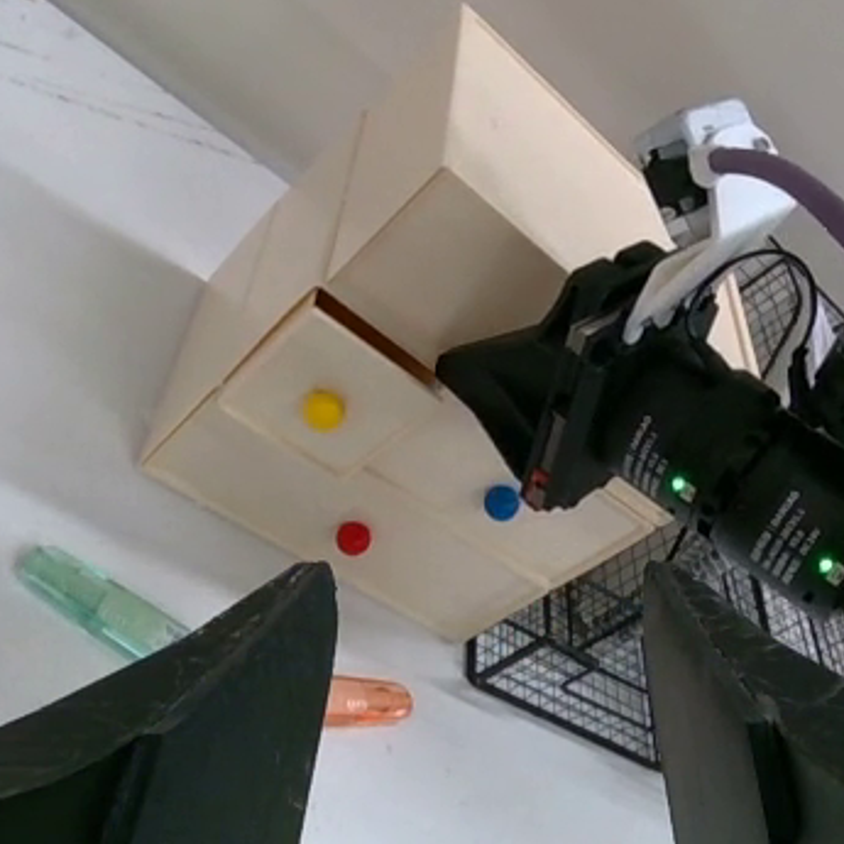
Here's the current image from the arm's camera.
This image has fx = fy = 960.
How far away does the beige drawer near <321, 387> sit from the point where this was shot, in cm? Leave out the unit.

45.5

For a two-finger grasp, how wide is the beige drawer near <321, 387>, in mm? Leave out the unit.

79

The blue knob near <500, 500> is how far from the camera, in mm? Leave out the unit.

502

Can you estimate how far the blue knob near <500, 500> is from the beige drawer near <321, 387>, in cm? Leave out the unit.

11.1

